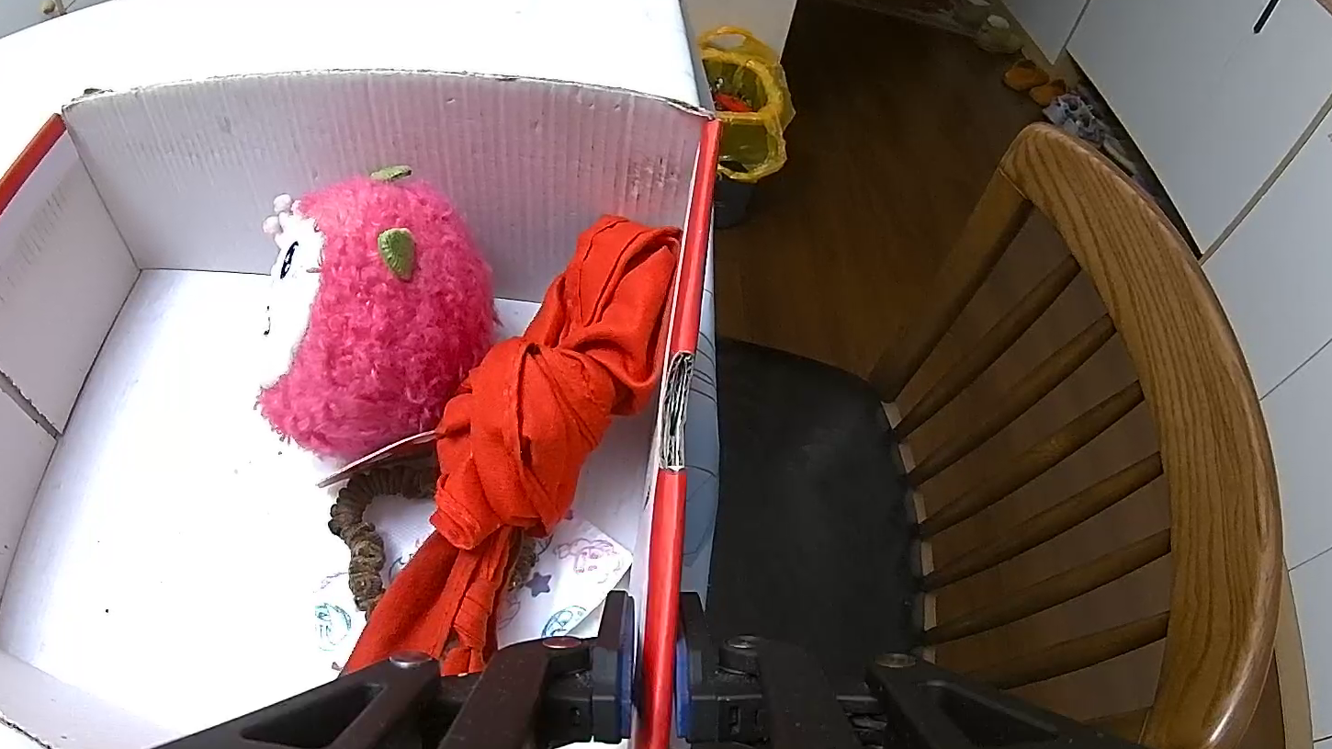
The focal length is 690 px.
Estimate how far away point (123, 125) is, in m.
0.174
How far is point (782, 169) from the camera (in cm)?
128.7
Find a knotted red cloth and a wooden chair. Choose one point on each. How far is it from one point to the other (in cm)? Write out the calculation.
Knotted red cloth: at (557, 402), depth ≈ 19.0 cm
Wooden chair: at (1161, 420), depth ≈ 32.5 cm
Offset in the image plane ≈ 31.8 cm
Depth offset = 32.5 - 19.0 = 13.5 cm
Straight-line distance = √(offset in the image plane² + depth offset²) = √(31.8² + 13.5²) = 34.5 cm
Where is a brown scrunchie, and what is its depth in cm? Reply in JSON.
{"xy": [363, 539], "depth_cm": 21.4}
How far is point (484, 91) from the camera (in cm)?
17.9
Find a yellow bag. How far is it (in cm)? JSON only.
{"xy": [749, 99], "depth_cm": 116.0}
